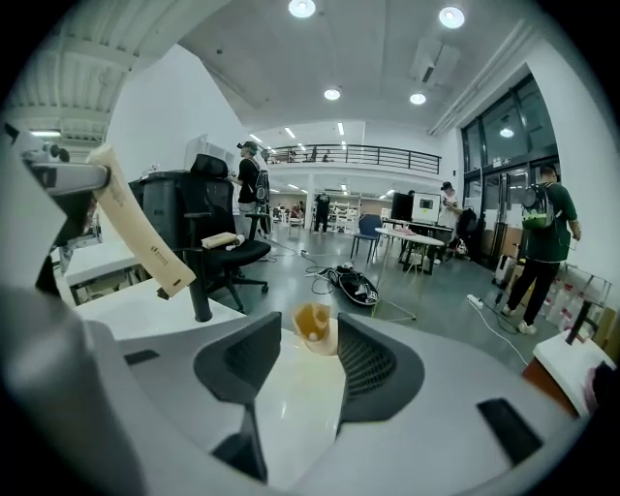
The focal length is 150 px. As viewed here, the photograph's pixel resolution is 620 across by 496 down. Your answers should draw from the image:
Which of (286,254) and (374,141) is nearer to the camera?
(286,254)

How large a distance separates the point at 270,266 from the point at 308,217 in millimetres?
4130

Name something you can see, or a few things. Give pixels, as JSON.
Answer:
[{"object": "cup", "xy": [314, 322]}]

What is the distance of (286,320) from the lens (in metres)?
0.964

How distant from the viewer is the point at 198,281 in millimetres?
272

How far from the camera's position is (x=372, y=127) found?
492.5cm

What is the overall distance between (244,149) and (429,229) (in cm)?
282.7

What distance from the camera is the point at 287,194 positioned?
674.9 cm

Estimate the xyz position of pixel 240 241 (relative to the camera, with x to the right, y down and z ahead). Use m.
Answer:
(-0.550, -0.012, 1.104)

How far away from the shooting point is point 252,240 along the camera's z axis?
1255mm

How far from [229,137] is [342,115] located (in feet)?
15.562

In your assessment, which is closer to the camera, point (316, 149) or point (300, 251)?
point (300, 251)

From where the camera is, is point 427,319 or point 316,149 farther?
point 316,149

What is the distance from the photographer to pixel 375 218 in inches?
98.78

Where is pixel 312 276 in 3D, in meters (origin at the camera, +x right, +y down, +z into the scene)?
(0.035, 0.398, 1.705)

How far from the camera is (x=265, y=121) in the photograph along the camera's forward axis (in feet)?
17.643

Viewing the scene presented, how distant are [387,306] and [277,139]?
28.082 ft

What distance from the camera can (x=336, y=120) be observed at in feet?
16.088
